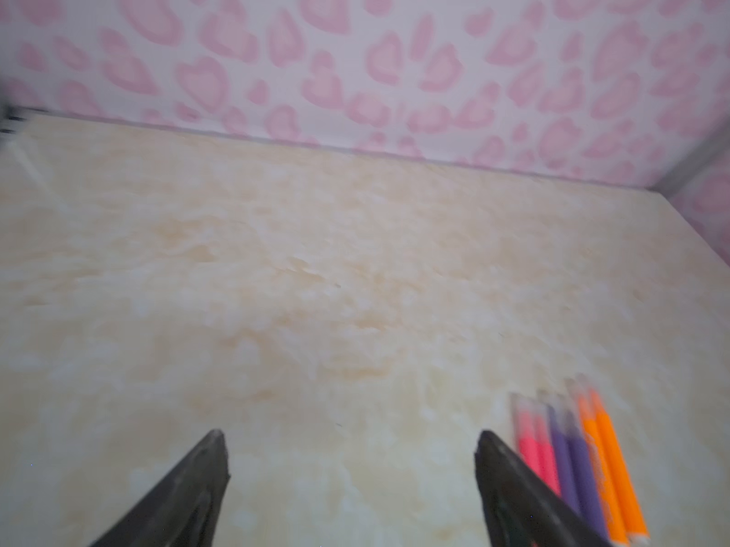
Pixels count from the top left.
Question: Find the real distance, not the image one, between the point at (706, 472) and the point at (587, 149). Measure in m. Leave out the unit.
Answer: 0.503

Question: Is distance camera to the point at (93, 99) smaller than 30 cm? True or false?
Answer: False.

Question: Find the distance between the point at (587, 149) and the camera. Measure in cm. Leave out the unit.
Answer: 61.3

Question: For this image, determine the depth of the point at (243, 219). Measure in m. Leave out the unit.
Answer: 0.385

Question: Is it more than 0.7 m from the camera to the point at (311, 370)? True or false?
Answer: False.

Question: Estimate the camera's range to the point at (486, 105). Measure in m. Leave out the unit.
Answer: 0.523

